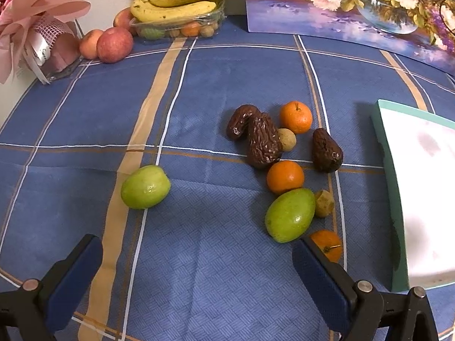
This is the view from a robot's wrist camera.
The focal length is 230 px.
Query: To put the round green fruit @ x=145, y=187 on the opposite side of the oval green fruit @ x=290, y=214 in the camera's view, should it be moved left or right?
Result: right
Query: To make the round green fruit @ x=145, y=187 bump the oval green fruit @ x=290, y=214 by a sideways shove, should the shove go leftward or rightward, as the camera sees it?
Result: rightward
